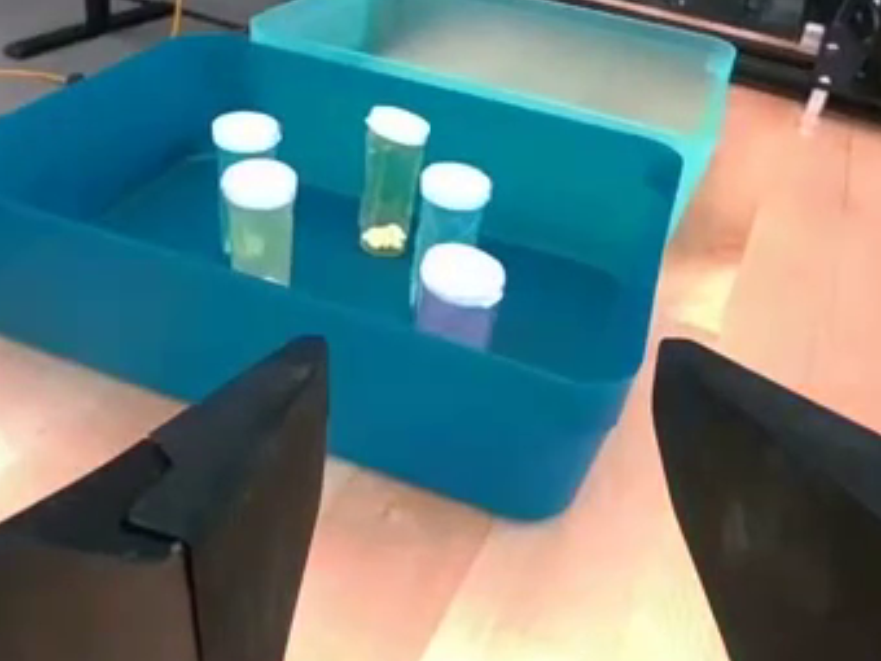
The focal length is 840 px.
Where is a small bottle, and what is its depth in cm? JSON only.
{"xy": [395, 128], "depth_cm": 36.0}
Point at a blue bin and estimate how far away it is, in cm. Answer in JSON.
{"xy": [73, 187], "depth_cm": 36.5}
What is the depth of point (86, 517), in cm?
6.2
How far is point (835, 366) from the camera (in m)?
0.359
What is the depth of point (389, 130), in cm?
35.9
